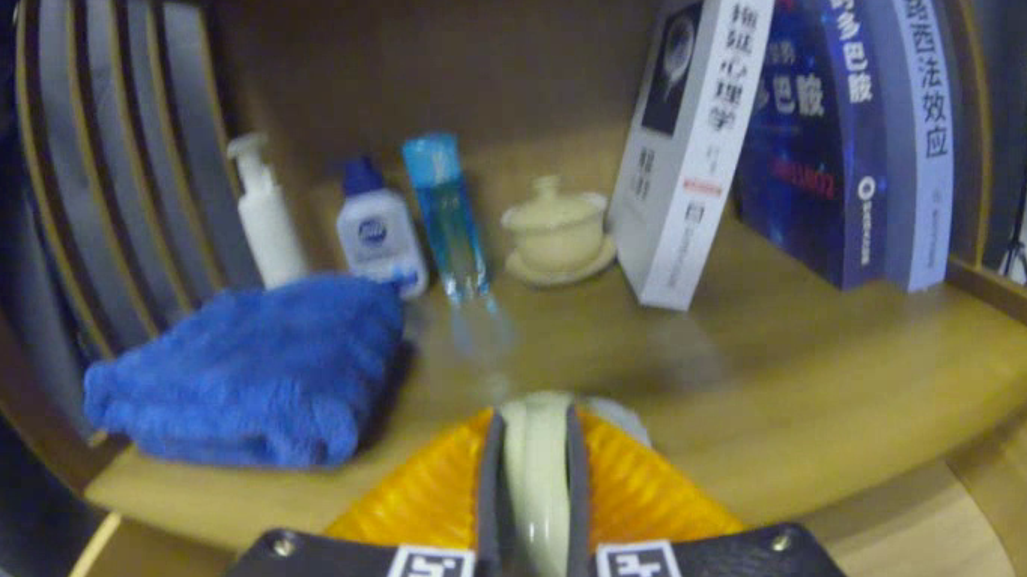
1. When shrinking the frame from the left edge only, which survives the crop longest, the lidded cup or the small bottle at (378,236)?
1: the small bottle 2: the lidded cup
2
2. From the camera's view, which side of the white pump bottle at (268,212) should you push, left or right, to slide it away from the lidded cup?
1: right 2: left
1
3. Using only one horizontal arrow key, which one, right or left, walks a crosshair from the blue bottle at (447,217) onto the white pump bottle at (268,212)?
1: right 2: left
2
